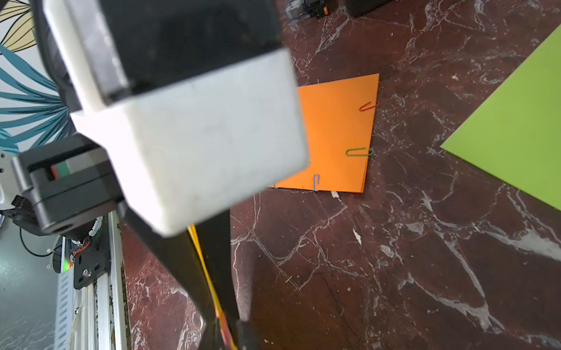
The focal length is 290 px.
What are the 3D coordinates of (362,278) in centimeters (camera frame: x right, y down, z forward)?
(7.2, 8.8, 28.7)

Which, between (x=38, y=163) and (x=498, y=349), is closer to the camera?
(x=38, y=163)

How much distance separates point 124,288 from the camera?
0.397 m

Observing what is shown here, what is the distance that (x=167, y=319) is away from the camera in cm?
33.8

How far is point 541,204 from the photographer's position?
26.9cm

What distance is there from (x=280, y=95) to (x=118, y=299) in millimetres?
441

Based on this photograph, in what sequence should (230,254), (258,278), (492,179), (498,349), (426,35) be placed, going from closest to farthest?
(230,254) → (498,349) → (492,179) → (258,278) → (426,35)

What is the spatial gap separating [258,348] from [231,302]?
1.70 inches

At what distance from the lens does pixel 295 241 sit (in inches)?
12.83

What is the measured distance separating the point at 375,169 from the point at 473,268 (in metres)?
0.113

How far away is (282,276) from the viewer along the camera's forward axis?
31.4cm

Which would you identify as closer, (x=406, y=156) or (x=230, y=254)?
(x=230, y=254)

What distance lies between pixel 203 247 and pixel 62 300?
0.467m

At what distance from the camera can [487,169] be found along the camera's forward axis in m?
0.294

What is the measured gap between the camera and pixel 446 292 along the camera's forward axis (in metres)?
0.263

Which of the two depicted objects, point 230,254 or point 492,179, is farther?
point 492,179

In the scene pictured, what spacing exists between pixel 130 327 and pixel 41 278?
0.243m

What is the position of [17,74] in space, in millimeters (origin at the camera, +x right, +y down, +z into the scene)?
(-549, -197, 512)

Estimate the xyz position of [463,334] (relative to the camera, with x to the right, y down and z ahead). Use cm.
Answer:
(13.2, 11.1, 24.8)

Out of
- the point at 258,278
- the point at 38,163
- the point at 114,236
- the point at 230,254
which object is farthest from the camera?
the point at 114,236

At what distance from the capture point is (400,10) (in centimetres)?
41.7

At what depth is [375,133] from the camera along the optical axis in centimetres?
34.9

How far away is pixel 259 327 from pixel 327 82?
0.968 feet
